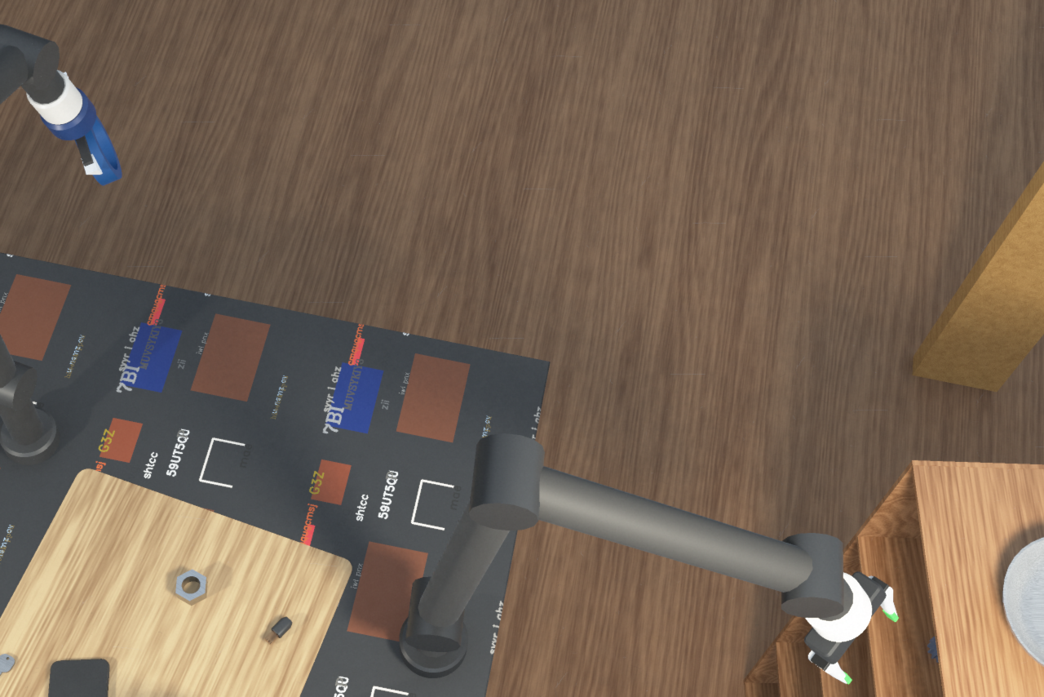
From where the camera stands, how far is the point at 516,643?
9.270 ft

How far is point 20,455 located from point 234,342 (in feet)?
1.11

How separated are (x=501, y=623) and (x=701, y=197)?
43.68 inches

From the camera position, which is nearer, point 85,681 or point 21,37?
point 21,37

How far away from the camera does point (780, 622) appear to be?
2.89m

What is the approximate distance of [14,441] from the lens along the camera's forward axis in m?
2.03

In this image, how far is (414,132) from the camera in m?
3.38

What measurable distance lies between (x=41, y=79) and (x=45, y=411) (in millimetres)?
533

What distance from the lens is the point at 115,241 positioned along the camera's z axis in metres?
3.17

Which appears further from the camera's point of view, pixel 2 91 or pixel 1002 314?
pixel 1002 314

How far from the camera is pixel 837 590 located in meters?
1.62

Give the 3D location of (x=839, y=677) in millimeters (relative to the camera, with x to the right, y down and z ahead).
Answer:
(384, 398, 1789)

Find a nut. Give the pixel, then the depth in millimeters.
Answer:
(188, 579), 1980 millimeters

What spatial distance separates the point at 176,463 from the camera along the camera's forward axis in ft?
6.80

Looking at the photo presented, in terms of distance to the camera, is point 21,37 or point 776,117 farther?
point 776,117

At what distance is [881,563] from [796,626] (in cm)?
42.1

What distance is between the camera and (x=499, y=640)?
2.83 metres

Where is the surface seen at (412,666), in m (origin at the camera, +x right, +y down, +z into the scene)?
(-0.144, 0.416, 1.935)
